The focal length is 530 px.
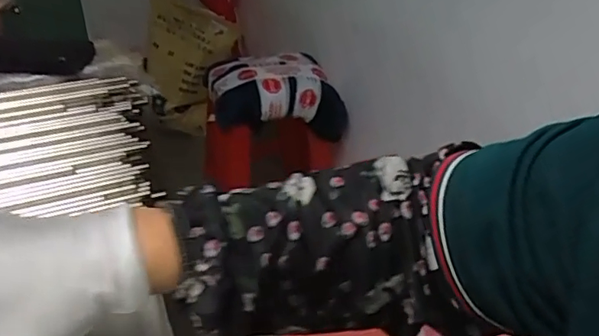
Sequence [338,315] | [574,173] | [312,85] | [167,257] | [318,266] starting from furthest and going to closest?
[312,85]
[338,315]
[318,266]
[167,257]
[574,173]

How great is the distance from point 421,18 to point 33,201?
825mm

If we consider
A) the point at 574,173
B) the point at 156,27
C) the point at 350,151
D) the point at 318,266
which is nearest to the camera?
the point at 574,173

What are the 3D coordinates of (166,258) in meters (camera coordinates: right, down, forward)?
(-0.063, 0.043, 0.252)

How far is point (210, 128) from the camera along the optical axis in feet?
4.903

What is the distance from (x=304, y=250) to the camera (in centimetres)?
27.5

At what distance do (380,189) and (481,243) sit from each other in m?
0.061

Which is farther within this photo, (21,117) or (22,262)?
(21,117)

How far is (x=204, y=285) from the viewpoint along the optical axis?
0.847 ft

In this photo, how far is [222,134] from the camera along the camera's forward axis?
1.523 metres

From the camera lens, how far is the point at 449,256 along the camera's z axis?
278mm

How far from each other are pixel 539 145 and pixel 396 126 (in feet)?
3.861

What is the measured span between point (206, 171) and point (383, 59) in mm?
747

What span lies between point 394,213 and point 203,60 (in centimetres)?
169.4

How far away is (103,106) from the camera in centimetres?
55.1

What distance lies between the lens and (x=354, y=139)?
58.37 inches

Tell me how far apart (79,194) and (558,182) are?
0.372 m

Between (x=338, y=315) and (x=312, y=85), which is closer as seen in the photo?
(x=338, y=315)

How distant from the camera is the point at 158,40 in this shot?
1.848m

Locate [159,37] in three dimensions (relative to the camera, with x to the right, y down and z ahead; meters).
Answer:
(-0.487, -0.455, 1.844)

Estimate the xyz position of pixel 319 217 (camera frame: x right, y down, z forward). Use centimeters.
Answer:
(1.1, 2.6, 28.1)

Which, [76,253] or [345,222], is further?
[345,222]

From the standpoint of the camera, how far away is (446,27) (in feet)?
3.660
